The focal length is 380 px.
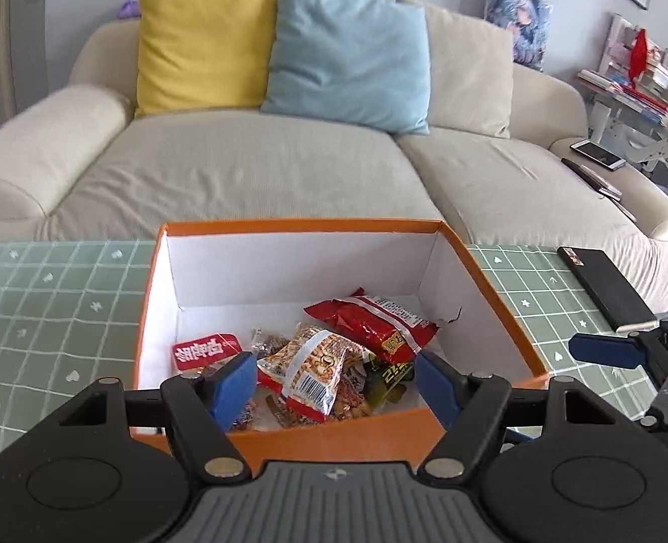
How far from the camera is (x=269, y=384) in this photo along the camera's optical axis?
0.28m

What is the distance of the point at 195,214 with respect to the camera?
1.782 ft

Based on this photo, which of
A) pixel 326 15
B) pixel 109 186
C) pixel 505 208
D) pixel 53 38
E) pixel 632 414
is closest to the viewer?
pixel 632 414

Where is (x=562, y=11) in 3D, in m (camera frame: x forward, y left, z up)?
(1.086, -0.976, 1.110)

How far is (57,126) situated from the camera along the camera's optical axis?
61.7 cm

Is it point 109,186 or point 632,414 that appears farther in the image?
point 109,186

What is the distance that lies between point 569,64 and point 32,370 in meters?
1.97

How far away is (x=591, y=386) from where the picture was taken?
37.8 centimetres

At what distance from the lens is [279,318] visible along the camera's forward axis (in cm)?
40.4

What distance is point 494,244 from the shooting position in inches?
24.82

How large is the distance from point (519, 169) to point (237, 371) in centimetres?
94.5

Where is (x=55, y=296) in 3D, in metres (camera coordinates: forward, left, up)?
(0.367, 0.341, -0.032)

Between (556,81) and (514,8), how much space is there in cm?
35.2

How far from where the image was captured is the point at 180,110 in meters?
0.86

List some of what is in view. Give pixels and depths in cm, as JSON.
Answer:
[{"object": "black flat case", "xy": [605, 286], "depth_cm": 52.9}, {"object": "orange box", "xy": [481, 283], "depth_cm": 33.1}, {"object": "tan peanut packet", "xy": [319, 366], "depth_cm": 27.9}, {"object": "dark green packet", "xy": [389, 379], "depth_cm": 31.9}, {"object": "red packet", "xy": [374, 326], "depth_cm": 34.9}, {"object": "small red-and-white packet", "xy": [206, 351], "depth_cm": 33.7}]

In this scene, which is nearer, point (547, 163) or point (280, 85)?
point (280, 85)

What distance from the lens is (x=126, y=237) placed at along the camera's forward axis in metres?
0.49

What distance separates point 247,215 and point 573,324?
20.41 inches
